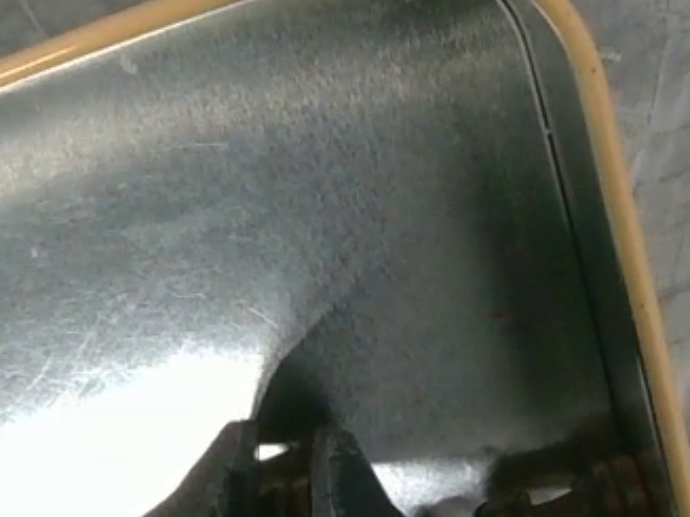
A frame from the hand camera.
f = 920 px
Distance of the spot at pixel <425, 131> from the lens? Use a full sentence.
The z-distance from the camera to the spot at pixel <425, 131> is 14.0 cm.

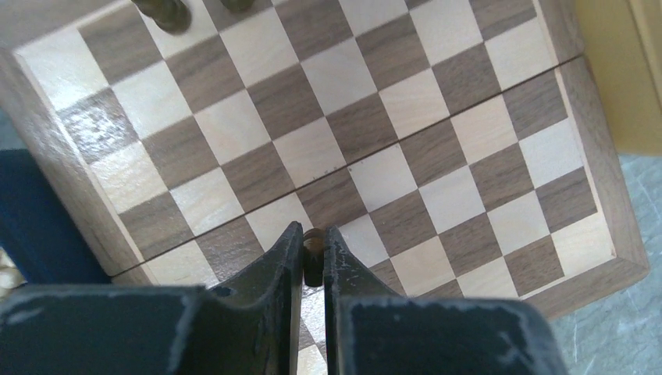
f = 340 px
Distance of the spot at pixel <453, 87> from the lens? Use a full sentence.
The z-distance from the camera to the spot at pixel <453, 87> is 17.8 cm.

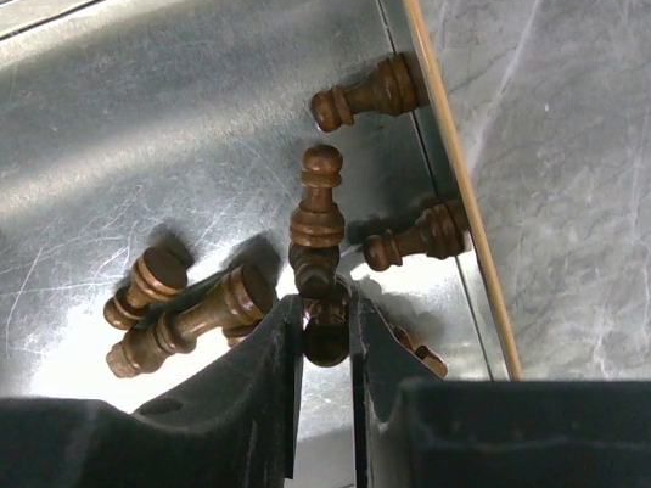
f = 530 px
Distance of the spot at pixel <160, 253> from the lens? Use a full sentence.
The z-distance from the camera to the spot at pixel <160, 253> is 16.4 cm.

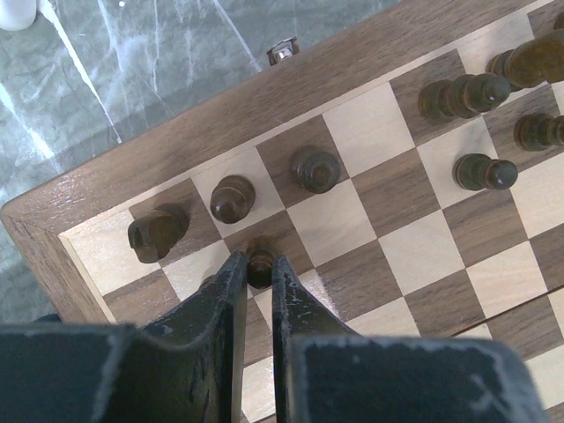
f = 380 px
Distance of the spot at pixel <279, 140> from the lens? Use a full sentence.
The z-distance from the camera to the spot at pixel <279, 140> is 16.0 cm.

